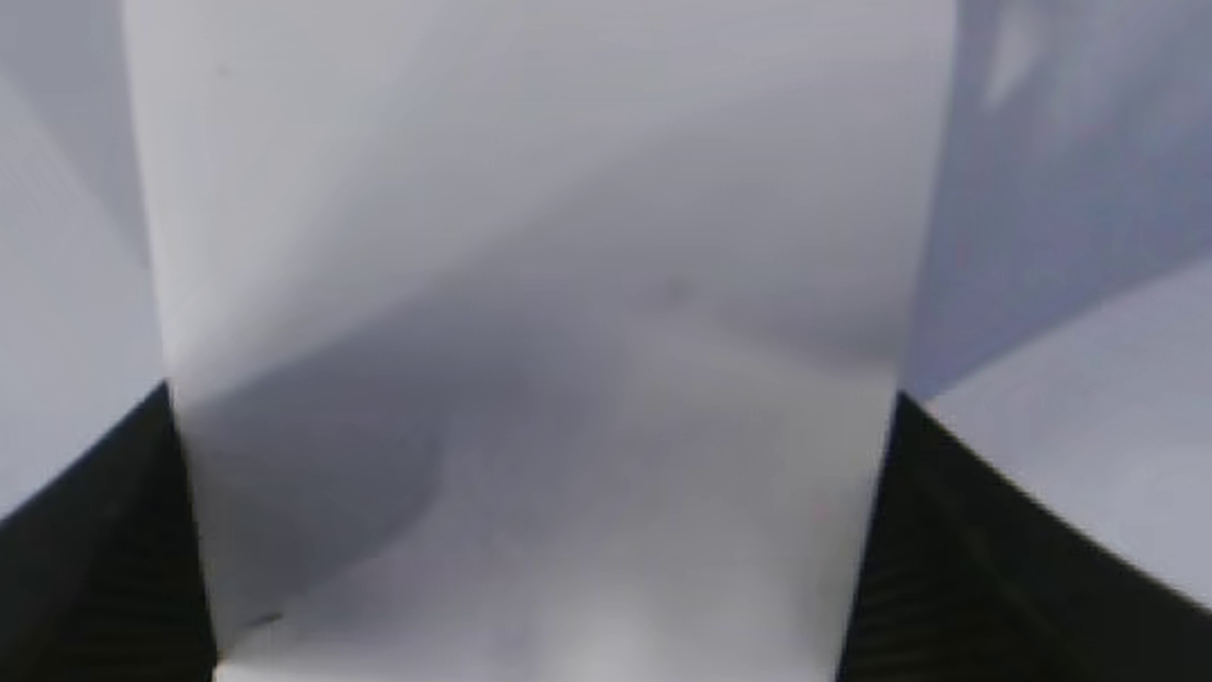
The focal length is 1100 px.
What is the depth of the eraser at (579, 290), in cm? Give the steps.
Physical size ~ 6.2 cm
Edge pixels: (156, 290), (912, 290)
Apparent size = 912 - 156 = 756 px
Depth = focal length * physical size / apparent size = 1100 * 6.2 / 756 = 9.0 cm
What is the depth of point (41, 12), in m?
0.12
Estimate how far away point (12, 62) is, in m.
0.12
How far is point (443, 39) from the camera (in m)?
0.08
